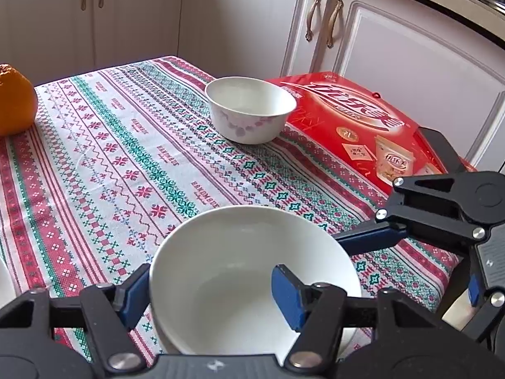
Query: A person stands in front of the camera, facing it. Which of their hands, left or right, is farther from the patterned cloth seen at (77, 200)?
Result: Left
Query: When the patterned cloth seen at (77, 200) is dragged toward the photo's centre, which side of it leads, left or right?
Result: Right
